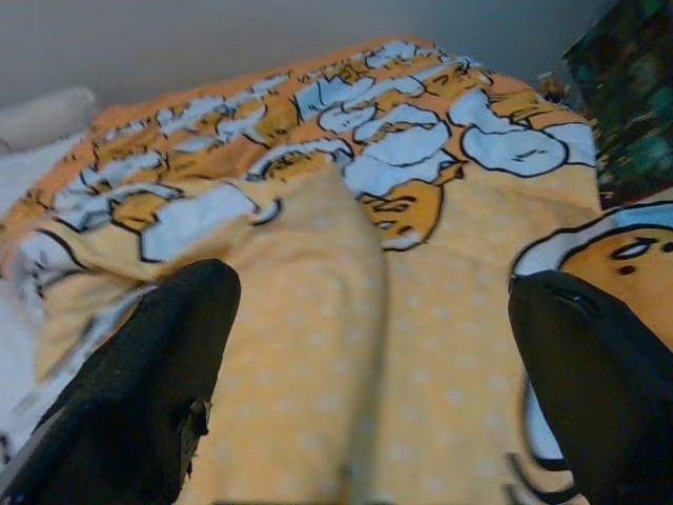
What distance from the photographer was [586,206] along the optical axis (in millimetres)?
390

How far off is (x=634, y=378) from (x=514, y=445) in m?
0.217

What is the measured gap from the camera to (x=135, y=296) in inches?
15.63

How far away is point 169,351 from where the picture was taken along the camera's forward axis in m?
0.067

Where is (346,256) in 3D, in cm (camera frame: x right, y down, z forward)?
(0.6, 0.2, 36.5)

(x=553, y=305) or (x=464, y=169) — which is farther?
(x=464, y=169)

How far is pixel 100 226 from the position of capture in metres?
0.448

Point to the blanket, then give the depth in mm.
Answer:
(314, 317), 312 mm

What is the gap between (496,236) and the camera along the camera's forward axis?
393mm

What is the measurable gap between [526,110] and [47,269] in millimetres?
616

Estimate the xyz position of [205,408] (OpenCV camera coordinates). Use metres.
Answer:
(-0.026, 0.029, 0.082)

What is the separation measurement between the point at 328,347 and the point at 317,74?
2.861 ft

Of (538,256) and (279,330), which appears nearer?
(279,330)

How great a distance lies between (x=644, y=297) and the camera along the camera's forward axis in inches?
11.71

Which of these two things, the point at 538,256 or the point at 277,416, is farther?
the point at 538,256

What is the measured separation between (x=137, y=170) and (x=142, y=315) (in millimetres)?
771

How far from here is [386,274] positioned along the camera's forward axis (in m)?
0.374

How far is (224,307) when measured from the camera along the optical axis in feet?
0.313
